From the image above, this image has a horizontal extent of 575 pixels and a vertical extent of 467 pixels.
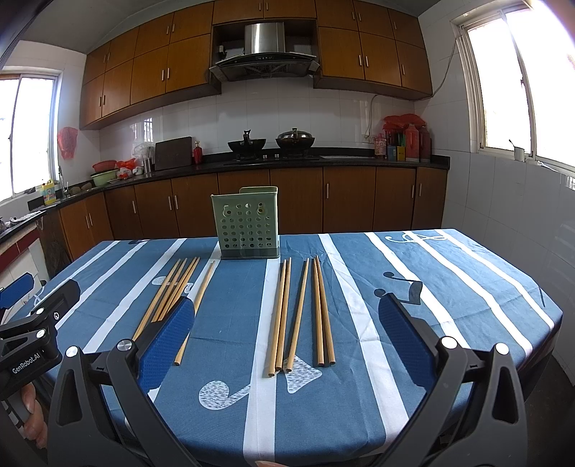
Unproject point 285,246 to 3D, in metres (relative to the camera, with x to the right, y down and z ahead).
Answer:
(-0.004, 0.031, 0.535)

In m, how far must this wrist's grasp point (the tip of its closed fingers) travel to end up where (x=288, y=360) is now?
0.147

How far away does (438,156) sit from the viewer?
1619 millimetres

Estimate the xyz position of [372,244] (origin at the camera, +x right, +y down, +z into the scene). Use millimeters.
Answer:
(216, 27, 533)

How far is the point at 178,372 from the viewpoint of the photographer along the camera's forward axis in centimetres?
20.1

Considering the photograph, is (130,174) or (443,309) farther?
(130,174)

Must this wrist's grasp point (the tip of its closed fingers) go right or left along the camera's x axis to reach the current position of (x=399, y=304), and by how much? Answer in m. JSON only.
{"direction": "right", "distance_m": 0.052}

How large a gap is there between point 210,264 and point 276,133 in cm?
180.5

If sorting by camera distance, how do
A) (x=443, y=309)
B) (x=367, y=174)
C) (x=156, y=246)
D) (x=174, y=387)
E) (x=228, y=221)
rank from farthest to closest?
(x=367, y=174)
(x=156, y=246)
(x=228, y=221)
(x=443, y=309)
(x=174, y=387)

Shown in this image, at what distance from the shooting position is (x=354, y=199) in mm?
1621

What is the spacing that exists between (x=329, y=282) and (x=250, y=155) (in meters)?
1.561

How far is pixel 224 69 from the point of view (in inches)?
55.21

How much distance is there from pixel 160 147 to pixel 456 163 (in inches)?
109.02

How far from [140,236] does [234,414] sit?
1943mm

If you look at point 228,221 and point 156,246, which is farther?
point 156,246

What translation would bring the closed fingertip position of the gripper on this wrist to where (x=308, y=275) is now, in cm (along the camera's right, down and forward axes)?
(3.9, 4.2, 28.2)

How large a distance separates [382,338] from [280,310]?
15.1 cm

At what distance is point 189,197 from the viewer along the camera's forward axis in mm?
1552

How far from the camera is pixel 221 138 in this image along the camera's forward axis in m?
1.940

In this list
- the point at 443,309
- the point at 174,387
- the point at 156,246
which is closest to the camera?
the point at 174,387

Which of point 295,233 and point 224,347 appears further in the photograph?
point 295,233

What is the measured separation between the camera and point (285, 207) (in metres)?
1.625

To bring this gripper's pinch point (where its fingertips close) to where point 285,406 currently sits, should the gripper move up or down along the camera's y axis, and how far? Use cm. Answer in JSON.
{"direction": "down", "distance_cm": 13.7}

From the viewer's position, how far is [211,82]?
1483mm

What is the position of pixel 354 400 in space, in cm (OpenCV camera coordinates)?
(6.9, 17.1, 17.3)

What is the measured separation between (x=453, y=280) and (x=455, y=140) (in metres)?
1.753

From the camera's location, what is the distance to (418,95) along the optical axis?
1.596 metres
